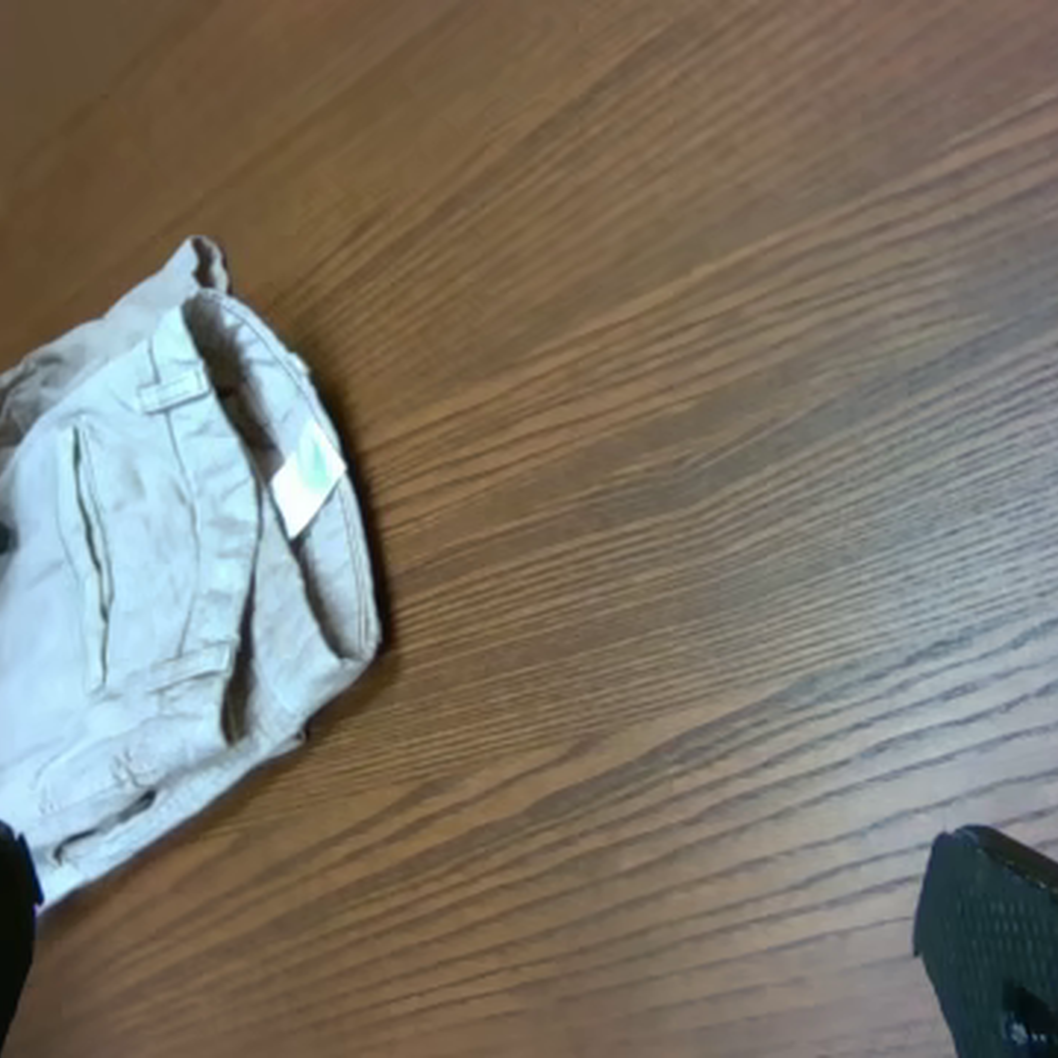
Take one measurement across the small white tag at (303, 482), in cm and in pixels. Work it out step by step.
Real span ≈ 4.2 cm
Opposite edges: (282, 515), (331, 441)
Span in pixels = √((331 − 282)² + (515 − 441)²) = 89 px
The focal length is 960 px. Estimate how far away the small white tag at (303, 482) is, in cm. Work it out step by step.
Depth = focal length × real span ÷ span in pixels = 960 × 4.2 ÷ 89 = 45.3 cm
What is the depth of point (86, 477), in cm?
50.7
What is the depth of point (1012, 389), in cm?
29.7
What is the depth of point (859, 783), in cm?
29.6
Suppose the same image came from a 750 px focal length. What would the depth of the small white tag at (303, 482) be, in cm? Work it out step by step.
Depth = focal length × real span ÷ span in pixels = 750 × 4.2 ÷ 89 = 35.4 cm
